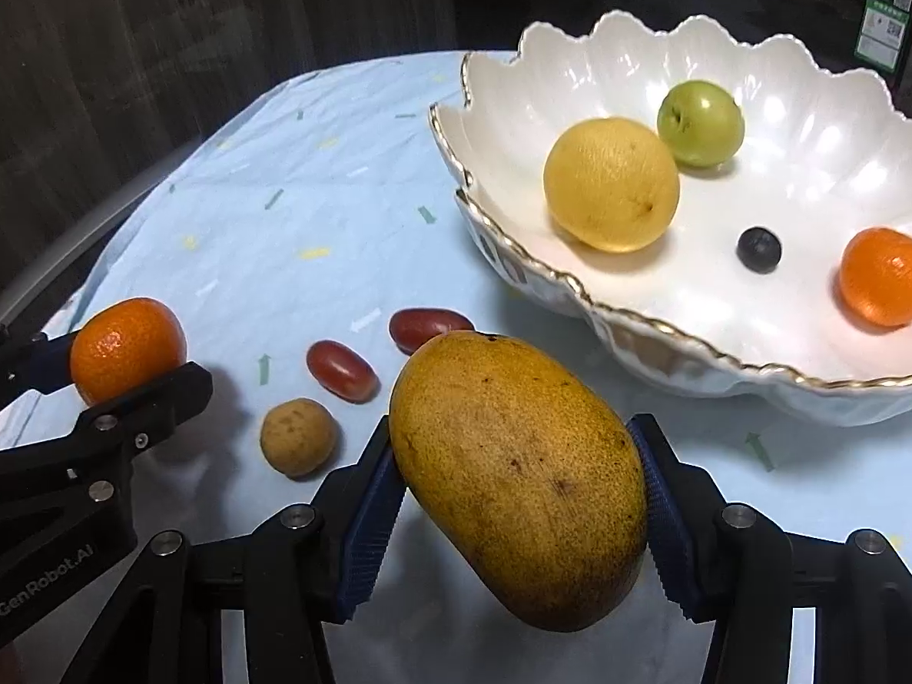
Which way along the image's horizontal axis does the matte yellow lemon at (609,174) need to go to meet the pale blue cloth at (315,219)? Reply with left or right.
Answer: Left.
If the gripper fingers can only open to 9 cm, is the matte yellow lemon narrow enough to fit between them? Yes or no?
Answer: Yes.
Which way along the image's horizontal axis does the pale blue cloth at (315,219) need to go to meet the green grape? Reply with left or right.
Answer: Right.
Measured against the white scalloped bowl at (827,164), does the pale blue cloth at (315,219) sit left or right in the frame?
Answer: Left.
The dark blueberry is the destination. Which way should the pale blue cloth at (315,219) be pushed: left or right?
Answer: Right.
